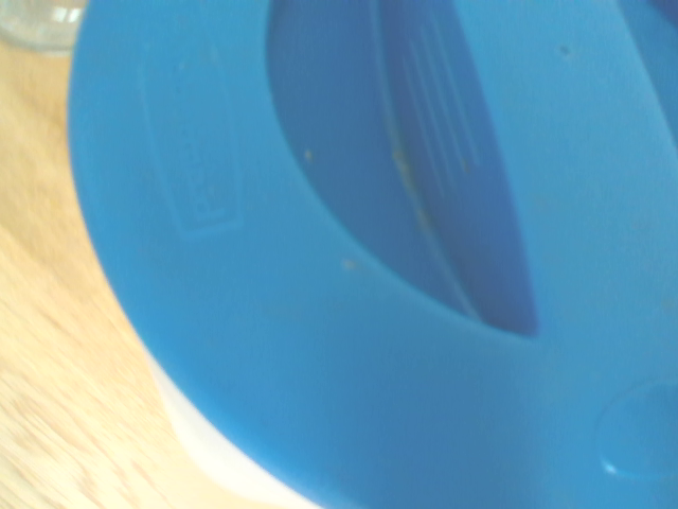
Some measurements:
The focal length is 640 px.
Is point (75, 15) less than 60cm out from the lens? (Y/N)
Y
how far point (13, 477) from point (134, 472)
7.8cm
From where this photo was taken, how far away is point (13, 477)?
43.9cm
Find the real distance, not the image one, between point (63, 301) and point (38, 431).
9.4cm
depth from camera for point (91, 420)
44.6cm
How far off is point (91, 420) from point (45, 82)?
22.6cm
